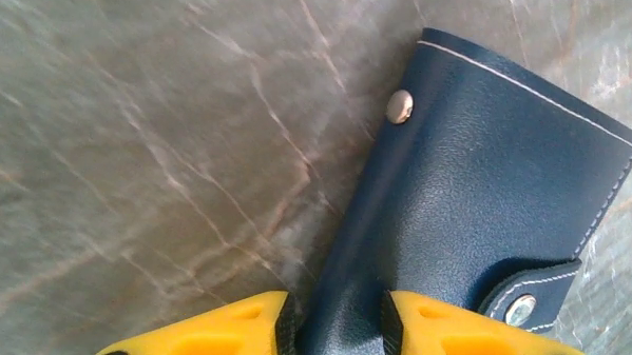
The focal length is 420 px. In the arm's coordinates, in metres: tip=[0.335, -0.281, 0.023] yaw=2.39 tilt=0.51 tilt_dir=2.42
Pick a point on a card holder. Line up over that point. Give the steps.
Card holder: pixel (475, 197)
Spot straight below the gripper: (337, 309)
Gap right in the image ≈ 0.027 m
Gap up in the image ≈ 0.027 m
Image right, in the arm's axes = (cos(yaw), sin(yaw)) = (cos(2.39), sin(2.39)) = (-0.731, 0.683)
Image up, in the arm's axes = (-sin(yaw), cos(yaw)) = (-0.683, -0.731)
Move = gap right × image right + gap up × image up = 0.027 × (-0.731, 0.683) + 0.027 × (-0.683, -0.731) = (-0.038, -0.001) m
New position = tip + move = (0.335, -0.281) + (-0.038, -0.001) = (0.297, -0.282) m
Length of the move = √((-0.038)² + (-0.001)²) = 0.038 m
Lined up to begin with (within 0.02 m)? 0.038 ≥ 0.02, so no
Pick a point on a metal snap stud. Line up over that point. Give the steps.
Metal snap stud: pixel (399, 105)
Spot straight below the gripper: (337, 309)
Gap right in the image ≈ 0.014 m
Gap up in the image ≈ 0.046 m
Image right, in the arm's axes = (cos(yaw), sin(yaw)) = (cos(2.39), sin(2.39)) = (-0.731, 0.683)
Image up, in the arm's axes = (-sin(yaw), cos(yaw)) = (-0.683, -0.731)
Move = gap right × image right + gap up × image up = 0.014 × (-0.731, 0.683) + 0.046 × (-0.683, -0.731) = (-0.042, -0.024) m
New position = tip + move = (0.335, -0.281) + (-0.042, -0.024) = (0.293, -0.305) m
Length of the move = √((-0.042)² + (-0.024)²) = 0.048 m
Lined up to begin with (within 0.02 m)? 0.048 ≥ 0.02, so no
